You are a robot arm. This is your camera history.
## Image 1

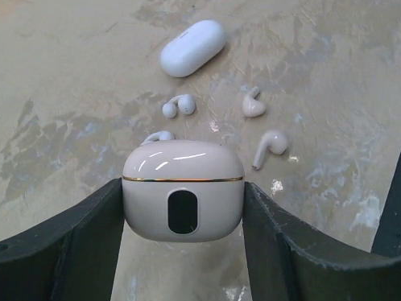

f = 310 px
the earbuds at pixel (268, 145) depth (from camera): 220 mm
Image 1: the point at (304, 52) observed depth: 266 mm
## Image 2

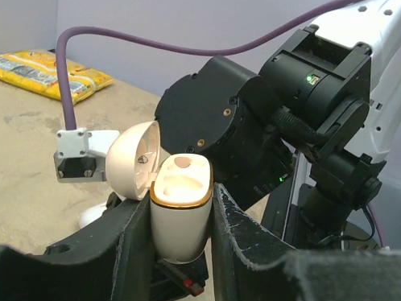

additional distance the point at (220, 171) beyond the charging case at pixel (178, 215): 90 mm
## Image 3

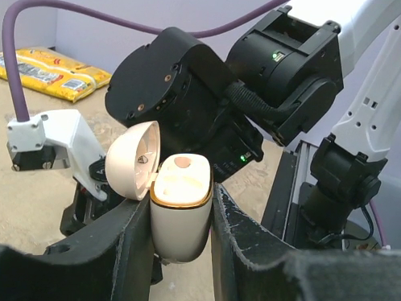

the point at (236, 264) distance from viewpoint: 64 mm
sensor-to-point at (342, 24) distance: 217 mm
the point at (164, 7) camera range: 738 mm
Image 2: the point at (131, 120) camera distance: 637 mm
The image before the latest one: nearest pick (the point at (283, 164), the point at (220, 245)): the point at (220, 245)
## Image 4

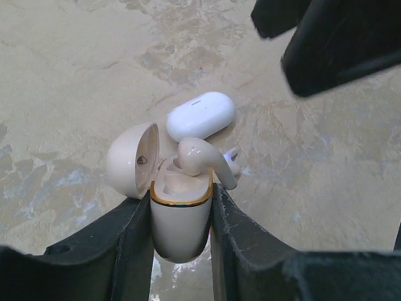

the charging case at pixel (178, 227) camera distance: 108 mm
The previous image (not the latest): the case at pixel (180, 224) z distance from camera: 106 mm
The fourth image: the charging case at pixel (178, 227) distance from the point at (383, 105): 295 mm
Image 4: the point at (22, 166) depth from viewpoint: 263 mm
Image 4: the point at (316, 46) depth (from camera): 78 mm
